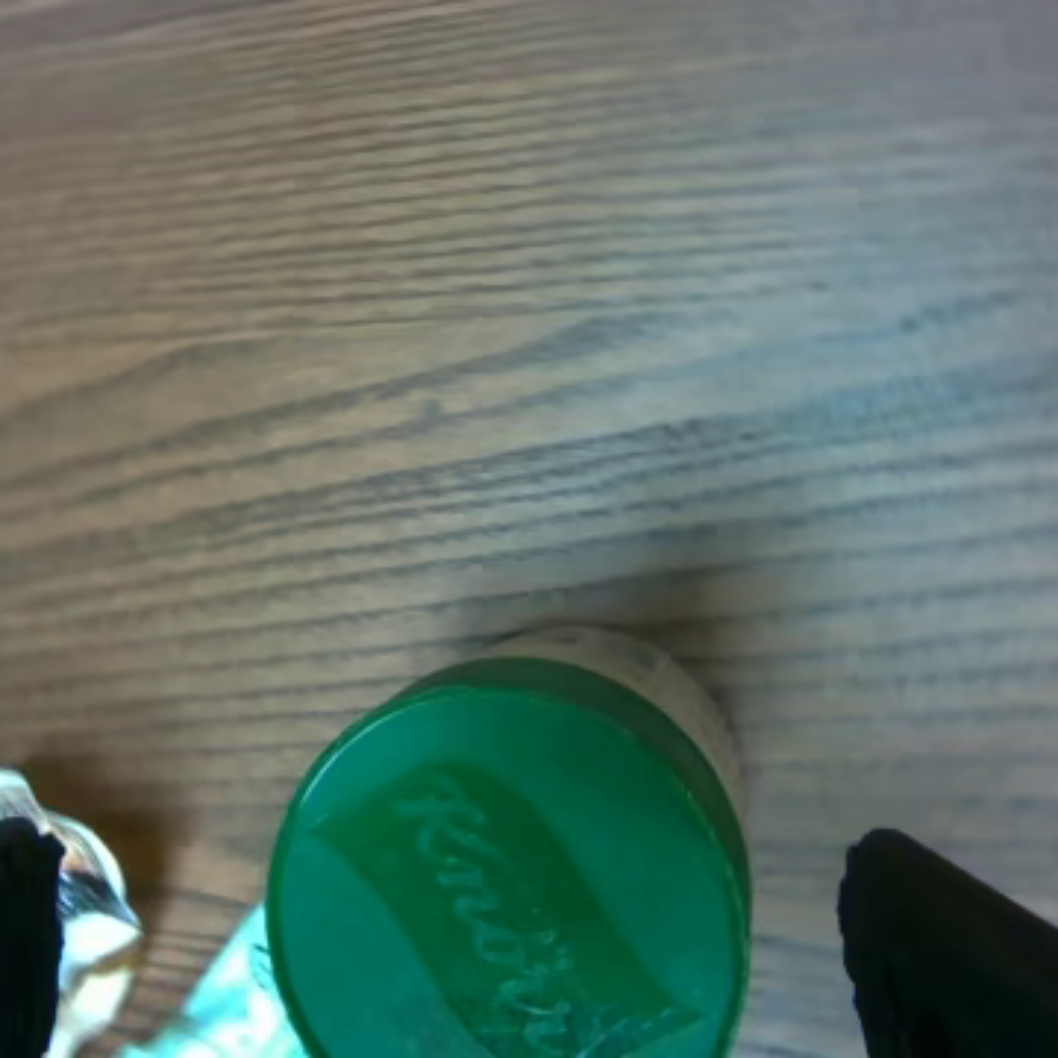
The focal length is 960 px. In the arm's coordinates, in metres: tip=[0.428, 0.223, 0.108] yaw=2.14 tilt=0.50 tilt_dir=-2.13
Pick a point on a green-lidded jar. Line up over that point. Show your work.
Green-lidded jar: at (512, 880)
Going straight down, the gripper lands at: (524, 800)
Offset right in the image ≈ -0.001 m
Offset up in the image ≈ -0.010 m
Image right, in the arm's axes = (cos(yaw), sin(yaw)) = (cos(2.14), sin(2.14)) = (-0.539, 0.842)
Image up, in the arm's axes = (-sin(yaw), cos(yaw)) = (-0.842, -0.539)
Move = offset right · image right + offset up · image up = -0.001 · (-0.539, 0.842) + (-0.010) · (-0.842, -0.539) = (0.009, 0.005) m
Goal = tip + move = (0.428, 0.223) + (0.009, 0.005) = (0.437, 0.228) m
Distance to move = √(0.009² + 0.005²) = 0.010 m
Lined up before moving (within 0.02 m)? 0.010 < 0.02, so yes
